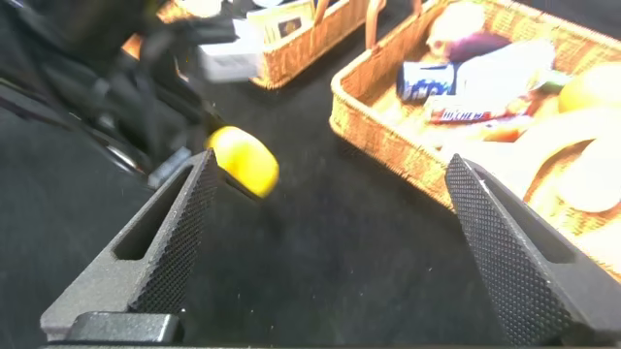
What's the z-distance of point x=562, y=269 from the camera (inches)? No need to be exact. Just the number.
3
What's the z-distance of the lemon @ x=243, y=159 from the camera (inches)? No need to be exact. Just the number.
11
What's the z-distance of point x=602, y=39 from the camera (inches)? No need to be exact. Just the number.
16
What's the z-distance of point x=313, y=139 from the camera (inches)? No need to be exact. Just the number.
16
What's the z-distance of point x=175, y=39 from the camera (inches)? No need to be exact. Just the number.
8
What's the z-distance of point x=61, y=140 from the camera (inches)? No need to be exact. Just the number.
16
